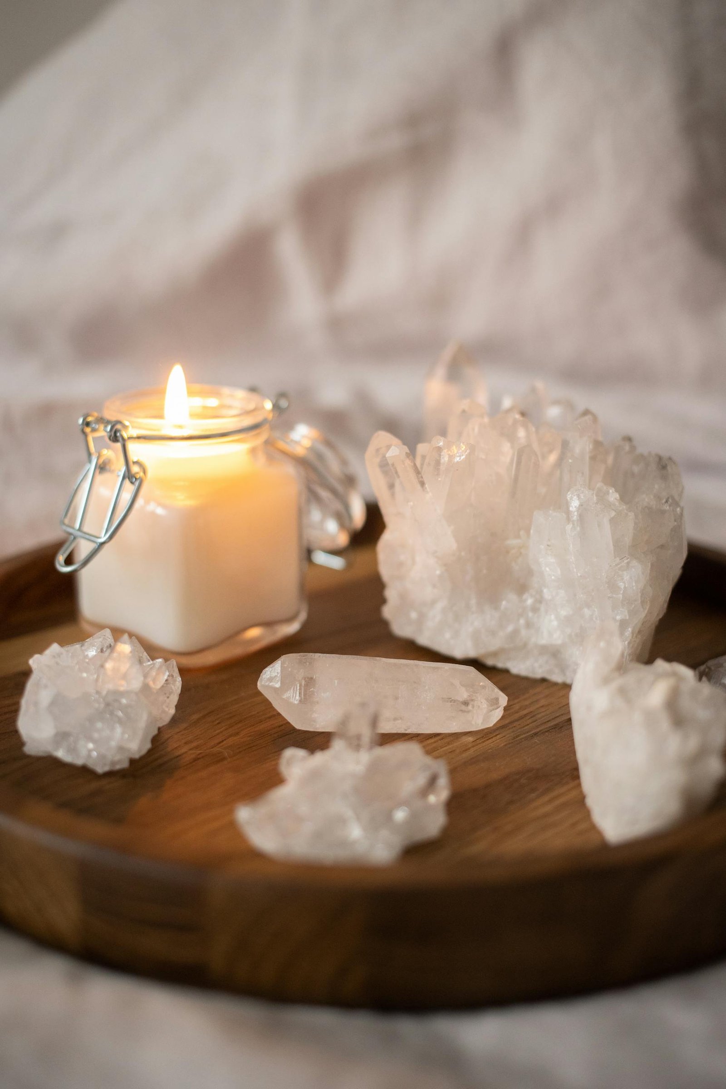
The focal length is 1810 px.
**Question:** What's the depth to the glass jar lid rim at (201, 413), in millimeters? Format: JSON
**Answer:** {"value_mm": 514}

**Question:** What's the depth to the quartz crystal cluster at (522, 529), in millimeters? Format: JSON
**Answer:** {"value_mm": 501}

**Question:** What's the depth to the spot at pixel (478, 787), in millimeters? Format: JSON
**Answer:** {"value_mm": 437}

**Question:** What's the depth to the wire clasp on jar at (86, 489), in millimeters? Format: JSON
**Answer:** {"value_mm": 501}

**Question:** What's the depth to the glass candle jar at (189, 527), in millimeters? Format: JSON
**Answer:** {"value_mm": 479}

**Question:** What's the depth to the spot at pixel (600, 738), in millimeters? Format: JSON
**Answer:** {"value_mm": 415}

